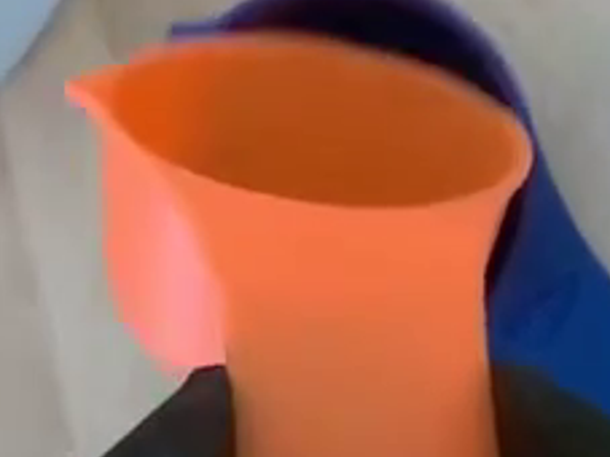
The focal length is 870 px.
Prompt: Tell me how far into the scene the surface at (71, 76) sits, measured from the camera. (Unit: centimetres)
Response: 26.2 cm

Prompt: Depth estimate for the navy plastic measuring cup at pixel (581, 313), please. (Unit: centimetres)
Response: 21.1 cm

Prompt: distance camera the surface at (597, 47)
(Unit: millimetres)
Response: 218 mm

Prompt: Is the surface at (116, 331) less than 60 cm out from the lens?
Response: yes

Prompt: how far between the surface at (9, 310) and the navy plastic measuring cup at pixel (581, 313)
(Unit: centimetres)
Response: 16.5 cm

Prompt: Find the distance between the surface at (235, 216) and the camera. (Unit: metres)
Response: 0.118 m

